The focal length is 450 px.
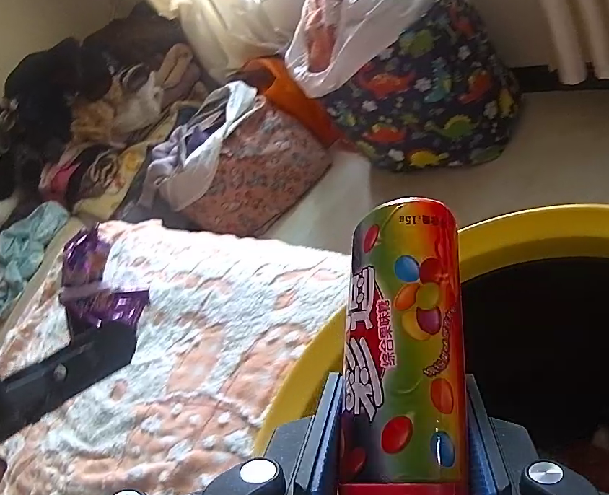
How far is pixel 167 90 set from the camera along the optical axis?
1711 mm

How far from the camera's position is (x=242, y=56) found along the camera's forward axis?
165.1cm

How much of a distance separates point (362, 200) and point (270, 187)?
1.090 ft

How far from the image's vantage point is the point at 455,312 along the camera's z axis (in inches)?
3.99

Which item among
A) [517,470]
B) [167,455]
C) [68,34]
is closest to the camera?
[517,470]

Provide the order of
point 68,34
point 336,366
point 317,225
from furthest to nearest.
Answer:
point 68,34, point 317,225, point 336,366

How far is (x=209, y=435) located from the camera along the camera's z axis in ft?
0.89

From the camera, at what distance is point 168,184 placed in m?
1.40

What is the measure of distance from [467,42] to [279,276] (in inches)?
35.67

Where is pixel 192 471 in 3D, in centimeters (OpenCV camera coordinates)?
(-8.0, 14.1, 25.6)

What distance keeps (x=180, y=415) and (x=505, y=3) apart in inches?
49.01

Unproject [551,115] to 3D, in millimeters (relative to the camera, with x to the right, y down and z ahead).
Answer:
(680, -394, 1079)

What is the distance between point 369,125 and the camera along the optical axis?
1155 mm

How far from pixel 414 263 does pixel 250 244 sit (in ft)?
1.14

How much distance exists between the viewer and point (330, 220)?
1338 millimetres

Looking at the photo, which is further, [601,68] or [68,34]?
[68,34]

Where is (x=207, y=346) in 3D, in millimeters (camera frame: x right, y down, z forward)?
(-79, 77, 342)

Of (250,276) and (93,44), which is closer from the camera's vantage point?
(250,276)

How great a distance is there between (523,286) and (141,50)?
1865 mm

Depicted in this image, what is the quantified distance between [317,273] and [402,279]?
0.23 metres

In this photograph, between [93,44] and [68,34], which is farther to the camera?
[68,34]

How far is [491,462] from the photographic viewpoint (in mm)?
72

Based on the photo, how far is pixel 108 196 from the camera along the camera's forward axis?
1.62 meters
